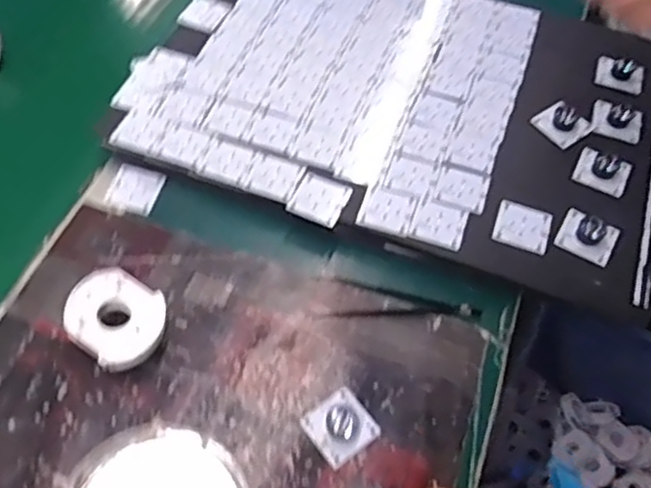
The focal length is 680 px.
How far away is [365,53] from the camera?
68.9 cm

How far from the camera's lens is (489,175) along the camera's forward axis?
1.992ft

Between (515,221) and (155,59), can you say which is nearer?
(515,221)

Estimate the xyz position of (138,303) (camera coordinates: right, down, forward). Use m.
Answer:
(-0.141, 0.045, 0.507)

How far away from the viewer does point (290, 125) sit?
0.629 metres

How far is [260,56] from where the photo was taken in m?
0.676

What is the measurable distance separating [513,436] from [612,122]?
756 millimetres

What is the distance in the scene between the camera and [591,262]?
1.856 ft

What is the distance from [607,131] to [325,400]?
384 mm

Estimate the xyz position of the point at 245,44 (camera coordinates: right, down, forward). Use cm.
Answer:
(-8.1, -20.4, 68.7)

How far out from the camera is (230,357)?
517 mm

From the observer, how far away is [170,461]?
18.64 inches

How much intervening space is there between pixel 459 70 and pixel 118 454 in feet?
1.572

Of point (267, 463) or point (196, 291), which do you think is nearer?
point (267, 463)

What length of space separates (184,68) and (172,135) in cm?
8.9

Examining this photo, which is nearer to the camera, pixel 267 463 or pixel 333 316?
pixel 267 463

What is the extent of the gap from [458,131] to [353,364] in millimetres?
252

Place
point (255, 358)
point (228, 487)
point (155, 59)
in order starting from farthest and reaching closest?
point (155, 59)
point (255, 358)
point (228, 487)

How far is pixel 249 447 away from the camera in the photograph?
0.484 m

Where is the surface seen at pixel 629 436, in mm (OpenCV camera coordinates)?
(535, 339, 1203)

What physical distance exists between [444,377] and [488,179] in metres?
0.188

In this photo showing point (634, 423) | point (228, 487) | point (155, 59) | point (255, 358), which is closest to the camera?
point (228, 487)

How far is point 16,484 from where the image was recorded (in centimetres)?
46.1
